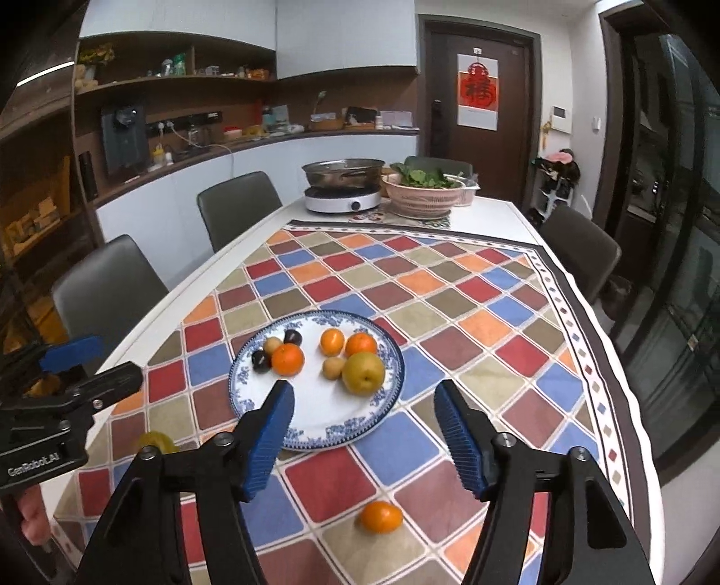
Does the camera see the blue-and-white plate near 315,419 from a shorter distance than the loose orange near 380,516?
1: Yes 2: No
2
I want to know how far the yellow pear near 363,372 is from the camera.
1: 0.19 m 2: 0.28 m
2
The hotpot cooker near 342,189 nearer to the lens than the spot at 352,307?
1: Yes 2: No
2
